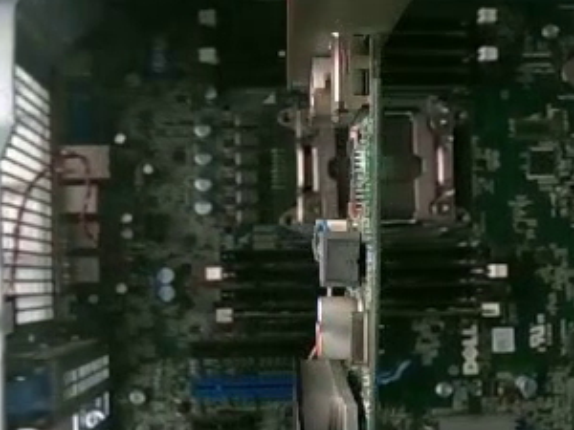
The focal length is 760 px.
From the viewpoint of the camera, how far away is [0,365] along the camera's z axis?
0.831 ft

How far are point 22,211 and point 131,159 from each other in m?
0.118

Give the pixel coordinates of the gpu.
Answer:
(337, 302)

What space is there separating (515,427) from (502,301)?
68 millimetres

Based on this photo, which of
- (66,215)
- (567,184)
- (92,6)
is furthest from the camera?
(567,184)

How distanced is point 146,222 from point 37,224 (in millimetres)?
71

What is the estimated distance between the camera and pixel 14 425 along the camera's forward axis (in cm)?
28.7

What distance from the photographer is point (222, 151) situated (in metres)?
0.410

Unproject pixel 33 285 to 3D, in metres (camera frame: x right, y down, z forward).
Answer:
(-0.113, 0.032, 0.337)

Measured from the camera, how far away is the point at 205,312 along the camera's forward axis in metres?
0.402

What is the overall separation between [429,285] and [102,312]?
175 millimetres

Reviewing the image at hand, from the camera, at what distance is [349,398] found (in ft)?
0.455

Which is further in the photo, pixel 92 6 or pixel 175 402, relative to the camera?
pixel 175 402

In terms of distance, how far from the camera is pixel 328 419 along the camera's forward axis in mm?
139

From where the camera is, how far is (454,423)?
39.5cm

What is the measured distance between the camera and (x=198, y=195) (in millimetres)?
408

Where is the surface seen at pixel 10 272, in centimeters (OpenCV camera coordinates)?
(-10.8, 2.3, 29.4)

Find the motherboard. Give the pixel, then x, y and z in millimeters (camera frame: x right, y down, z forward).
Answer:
(548,283), at (142, 38, 407)

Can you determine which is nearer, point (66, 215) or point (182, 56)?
point (66, 215)
